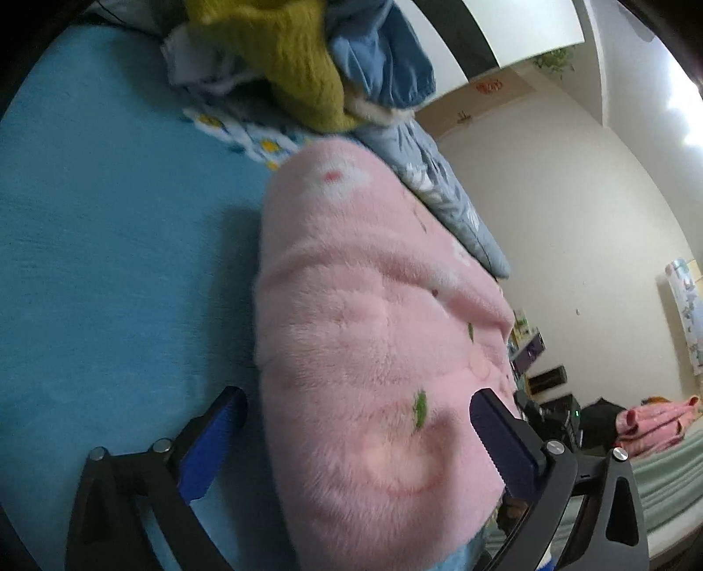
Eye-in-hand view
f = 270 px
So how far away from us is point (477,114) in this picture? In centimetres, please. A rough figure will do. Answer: Approximately 218 cm
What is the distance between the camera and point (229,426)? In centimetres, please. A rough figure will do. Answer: Approximately 9 cm
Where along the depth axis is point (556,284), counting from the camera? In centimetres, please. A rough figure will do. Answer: Approximately 172 cm
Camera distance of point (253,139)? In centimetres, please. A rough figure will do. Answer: Approximately 20 cm
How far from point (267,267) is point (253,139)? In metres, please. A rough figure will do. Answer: Approximately 0.17 m
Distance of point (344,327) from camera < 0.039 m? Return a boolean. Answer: False
